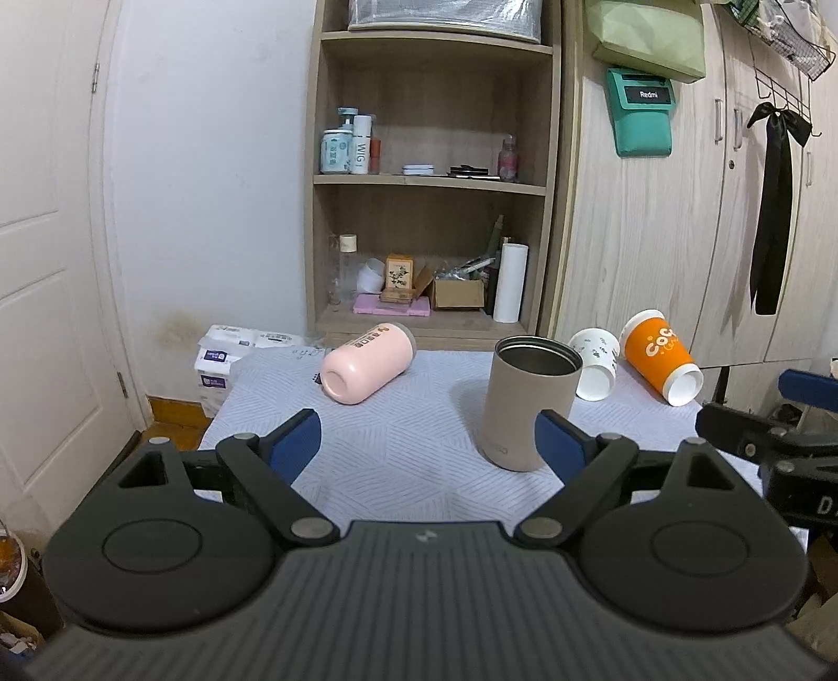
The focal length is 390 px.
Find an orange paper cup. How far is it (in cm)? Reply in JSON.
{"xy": [659, 361], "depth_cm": 44.4}
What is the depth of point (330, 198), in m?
0.87
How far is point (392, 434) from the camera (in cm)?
36.8
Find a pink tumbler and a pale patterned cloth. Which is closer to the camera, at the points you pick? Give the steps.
Pink tumbler: at (366, 369), depth: about 39.5 cm
Pale patterned cloth: at (397, 449), depth: about 34.6 cm
Comparison: 34.6 < 39.5
Closer: pale patterned cloth
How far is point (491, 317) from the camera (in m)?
0.91
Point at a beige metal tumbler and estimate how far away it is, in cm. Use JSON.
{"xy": [528, 403], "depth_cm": 29.3}
